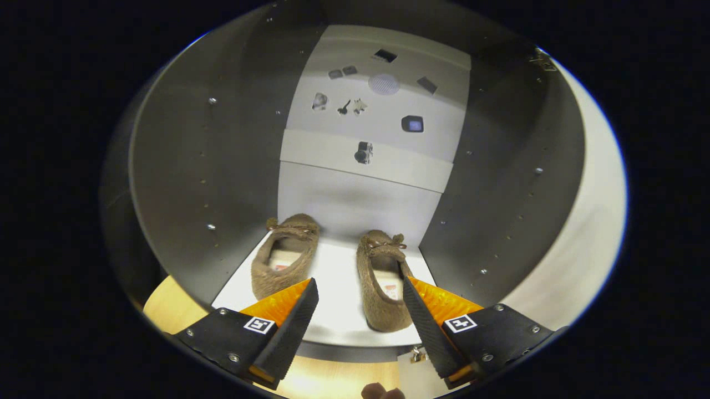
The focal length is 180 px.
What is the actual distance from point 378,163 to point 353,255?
20.5 cm

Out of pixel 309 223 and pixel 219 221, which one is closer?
pixel 219 221

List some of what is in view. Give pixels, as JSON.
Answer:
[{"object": "small tag", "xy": [416, 355]}, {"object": "open door", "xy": [583, 221]}]

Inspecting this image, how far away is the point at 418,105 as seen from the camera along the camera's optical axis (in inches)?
10.84

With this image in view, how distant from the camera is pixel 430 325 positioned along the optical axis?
0.249 ft

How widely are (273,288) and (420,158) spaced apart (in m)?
0.33

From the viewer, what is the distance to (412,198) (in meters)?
0.35

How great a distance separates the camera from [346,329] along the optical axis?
0.18 metres

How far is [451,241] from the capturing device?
27.6 centimetres

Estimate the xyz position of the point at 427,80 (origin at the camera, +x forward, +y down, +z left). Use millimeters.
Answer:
(249, -280, -132)

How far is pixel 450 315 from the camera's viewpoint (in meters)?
0.08

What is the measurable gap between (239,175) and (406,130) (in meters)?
0.29

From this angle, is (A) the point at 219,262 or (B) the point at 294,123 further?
(B) the point at 294,123

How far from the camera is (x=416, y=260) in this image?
35.5cm

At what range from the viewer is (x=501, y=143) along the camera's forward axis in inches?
7.06

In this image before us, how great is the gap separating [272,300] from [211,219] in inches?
5.56

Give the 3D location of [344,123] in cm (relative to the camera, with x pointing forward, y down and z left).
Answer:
(29.4, -17.2, 2.8)

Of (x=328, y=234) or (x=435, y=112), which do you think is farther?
(x=328, y=234)
